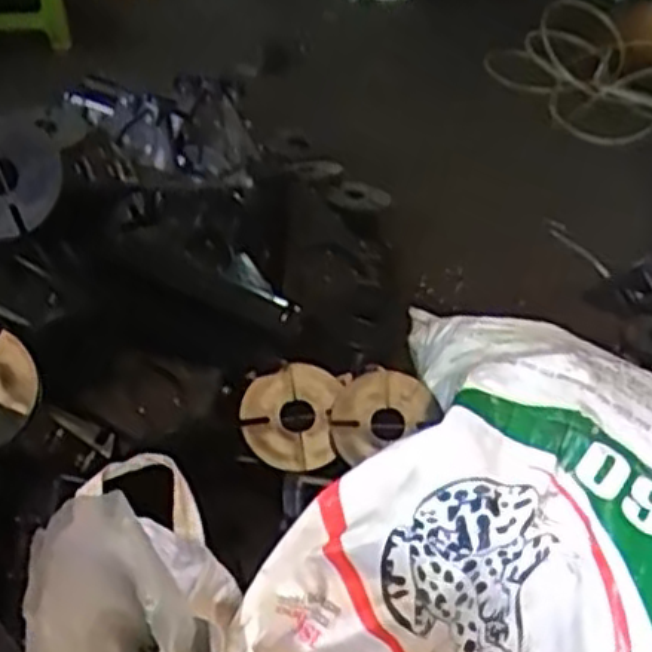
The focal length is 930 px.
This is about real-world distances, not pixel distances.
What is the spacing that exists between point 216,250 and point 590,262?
0.936 meters

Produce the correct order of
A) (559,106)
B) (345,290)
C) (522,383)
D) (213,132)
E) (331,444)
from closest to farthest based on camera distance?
(522,383), (331,444), (345,290), (213,132), (559,106)

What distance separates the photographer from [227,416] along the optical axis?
0.951 m

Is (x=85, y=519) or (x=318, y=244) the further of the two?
(x=318, y=244)

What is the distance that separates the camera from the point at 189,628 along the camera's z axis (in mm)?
746

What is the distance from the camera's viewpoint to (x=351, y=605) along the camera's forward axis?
0.787 metres

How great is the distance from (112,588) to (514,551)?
0.348 metres

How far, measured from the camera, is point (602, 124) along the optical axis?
2318mm

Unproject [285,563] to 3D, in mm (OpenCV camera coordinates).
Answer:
(-35, 209, 806)

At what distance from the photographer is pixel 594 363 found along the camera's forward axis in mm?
910

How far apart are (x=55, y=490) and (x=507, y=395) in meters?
0.422

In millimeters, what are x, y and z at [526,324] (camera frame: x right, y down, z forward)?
(222, -1, 1031)

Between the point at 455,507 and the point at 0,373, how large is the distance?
404 millimetres

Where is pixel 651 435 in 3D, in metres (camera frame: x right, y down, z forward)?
(0.300, 0.102, 0.855)

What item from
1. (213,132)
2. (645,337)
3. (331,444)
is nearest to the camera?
(331,444)

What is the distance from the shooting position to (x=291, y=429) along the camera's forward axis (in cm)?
95.6

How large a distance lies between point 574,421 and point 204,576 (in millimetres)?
358

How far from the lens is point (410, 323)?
1.179 metres

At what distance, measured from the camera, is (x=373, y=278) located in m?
1.278

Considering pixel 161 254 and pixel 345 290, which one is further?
pixel 345 290

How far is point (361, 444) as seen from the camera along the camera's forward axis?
94.9 centimetres

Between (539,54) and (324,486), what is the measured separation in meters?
2.185

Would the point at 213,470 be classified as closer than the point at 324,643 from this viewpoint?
No
